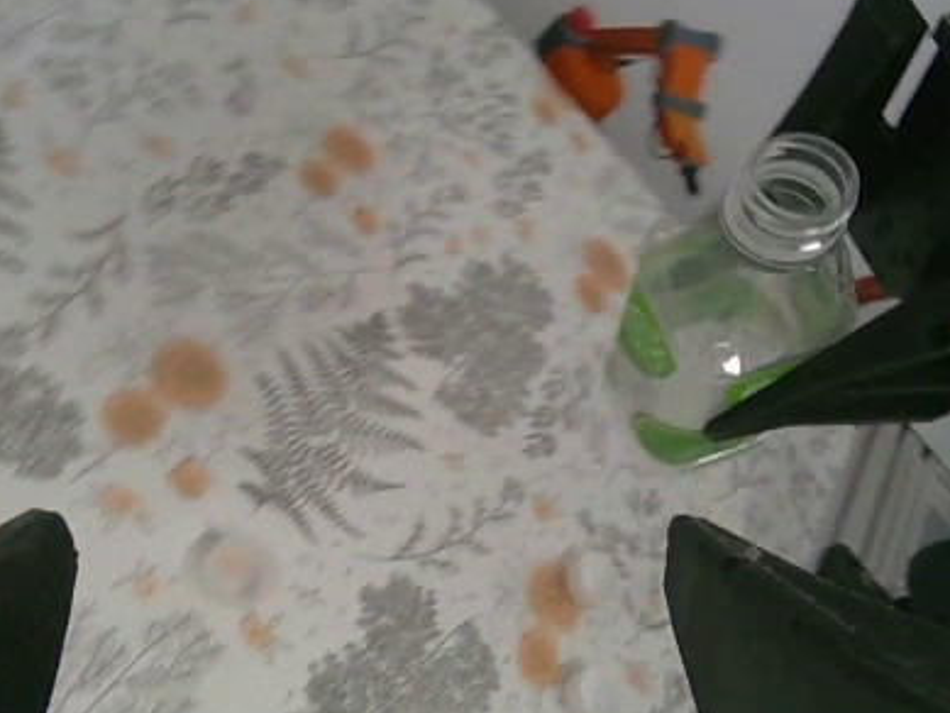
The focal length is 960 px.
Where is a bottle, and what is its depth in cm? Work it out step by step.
Location: (738, 294)
Endpoints: (631, 420), (851, 165)
Size in pixels = √((851 − 631)² + (420 − 165)²) = 337 px
Real size ≈ 10.8 cm
Distance from the camera = focal length × real size / size in pixels = 960 × 10.8 / 337 = 30.8 cm
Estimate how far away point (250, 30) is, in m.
0.615
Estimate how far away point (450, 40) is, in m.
0.731
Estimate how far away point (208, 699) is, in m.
0.411
